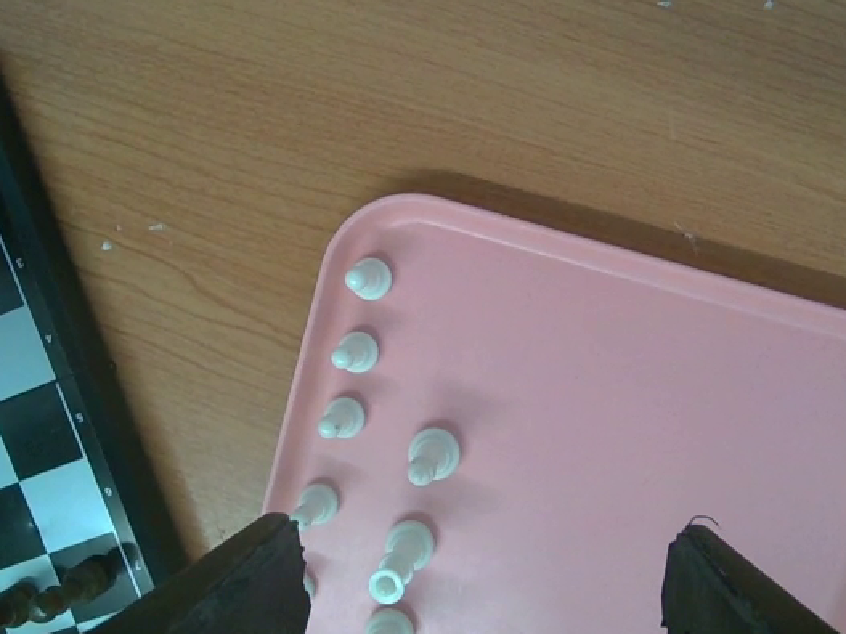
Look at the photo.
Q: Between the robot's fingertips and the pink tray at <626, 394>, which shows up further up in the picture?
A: The pink tray at <626, 394> is further up in the picture.
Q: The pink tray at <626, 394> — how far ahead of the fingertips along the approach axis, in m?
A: Looks like 0.130m.
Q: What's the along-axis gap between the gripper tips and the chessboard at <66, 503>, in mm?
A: 122mm in the pointing direction.
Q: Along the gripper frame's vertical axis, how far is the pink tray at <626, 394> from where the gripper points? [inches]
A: In gripper coordinates, the vertical correction needed to align with the pink tray at <626, 394> is 2.0in down.
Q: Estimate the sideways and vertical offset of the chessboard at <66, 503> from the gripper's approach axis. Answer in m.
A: The gripper should go 0.171m to the left and 0.099m down.
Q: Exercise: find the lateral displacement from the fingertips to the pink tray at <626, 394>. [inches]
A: Something like 2.0in to the right.
